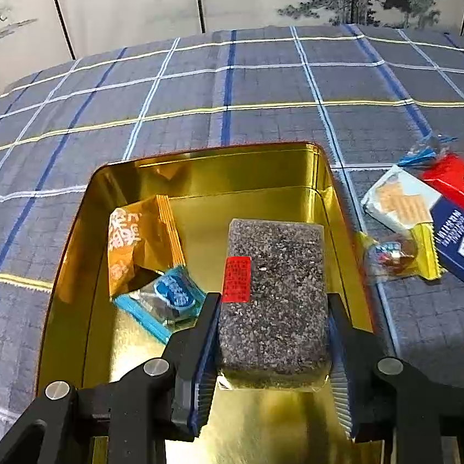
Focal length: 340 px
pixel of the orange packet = (137,245)
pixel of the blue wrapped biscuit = (165,299)
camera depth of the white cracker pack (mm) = 249
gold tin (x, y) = (113,195)
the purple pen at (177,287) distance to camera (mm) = Not visible.
